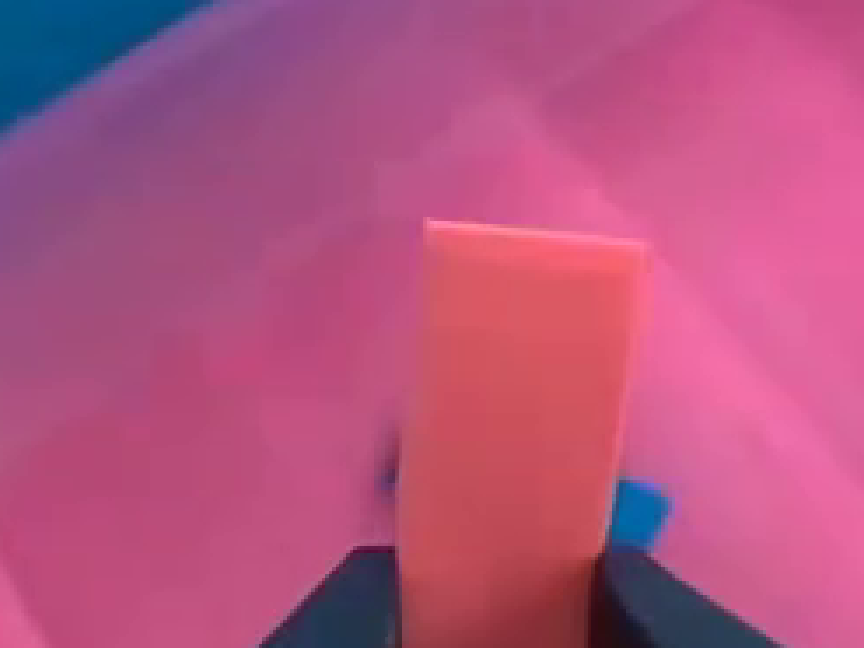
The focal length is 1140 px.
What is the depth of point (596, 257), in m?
0.095
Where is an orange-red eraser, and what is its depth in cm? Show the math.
Position in the image: (508, 453)
Endpoints: (399, 469), (611, 493)
Span in the image = √((611 - 399)² + (493 - 469)²) = 213 px
Real span ≈ 1.8 cm
Depth = focal length · real span / span in the image = 1140 · 1.8 / 213 = 9.6 cm
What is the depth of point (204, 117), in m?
0.252
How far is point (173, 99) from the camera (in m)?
0.249
